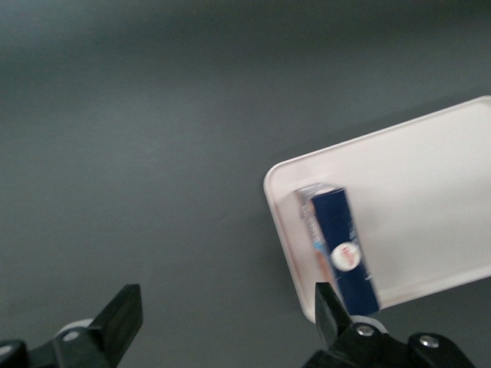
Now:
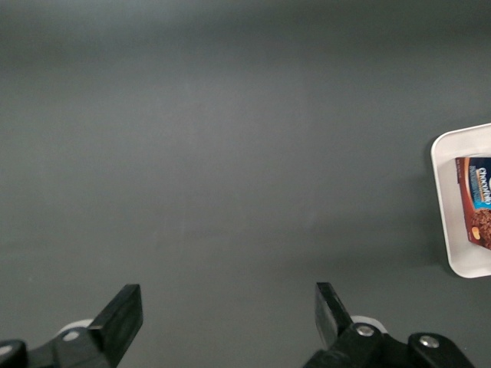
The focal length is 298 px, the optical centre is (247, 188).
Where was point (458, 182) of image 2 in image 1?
[302, 218]
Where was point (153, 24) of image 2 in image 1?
out of view
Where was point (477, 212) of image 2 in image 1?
[316, 254]
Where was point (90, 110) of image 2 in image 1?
out of view
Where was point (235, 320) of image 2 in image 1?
out of view
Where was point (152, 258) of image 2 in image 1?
hidden
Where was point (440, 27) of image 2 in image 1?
[252, 55]
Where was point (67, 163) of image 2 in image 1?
out of view
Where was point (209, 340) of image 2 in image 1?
out of view
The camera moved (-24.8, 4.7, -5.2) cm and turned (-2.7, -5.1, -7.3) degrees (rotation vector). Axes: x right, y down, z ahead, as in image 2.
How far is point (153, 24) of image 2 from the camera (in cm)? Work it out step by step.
In image 1: out of view, so can't triangulate
Depth ≈ 53.1 cm
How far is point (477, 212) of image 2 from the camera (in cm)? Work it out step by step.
In image 1: (316, 254)
Lens distortion: small
Without the rotation = (316, 254) rotated by (2.7, 5.1, 7.3) degrees = (335, 251)
Parallax in x = 335 − 477 = -142 px
Pixels from centre = 335 − 247 = 88 px
Depth = (focal length × move right − pixels from centre × move ahead) / parallax = (298 × (-24.8) − 88 × (-5.2)) / (-142) = (-7390.4 − (-457.6)) / (-142) = -6932.8 / (-142) = 48.8 cm
